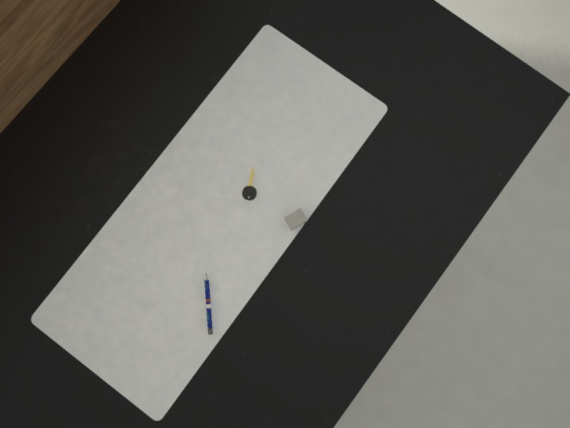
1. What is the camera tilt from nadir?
approximately 9 degrees
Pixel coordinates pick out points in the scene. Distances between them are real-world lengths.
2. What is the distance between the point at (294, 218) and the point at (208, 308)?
approximately 0.209 m
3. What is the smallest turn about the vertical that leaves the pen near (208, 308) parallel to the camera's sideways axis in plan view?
approximately 84 degrees
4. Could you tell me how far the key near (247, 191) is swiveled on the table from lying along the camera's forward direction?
approximately 5 degrees
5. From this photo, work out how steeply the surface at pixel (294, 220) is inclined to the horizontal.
approximately 1 degree
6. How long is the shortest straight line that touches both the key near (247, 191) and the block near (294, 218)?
approximately 0.063 m
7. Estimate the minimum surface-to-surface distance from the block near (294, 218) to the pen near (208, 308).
approximately 0.162 m
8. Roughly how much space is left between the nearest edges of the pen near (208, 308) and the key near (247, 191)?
approximately 0.143 m
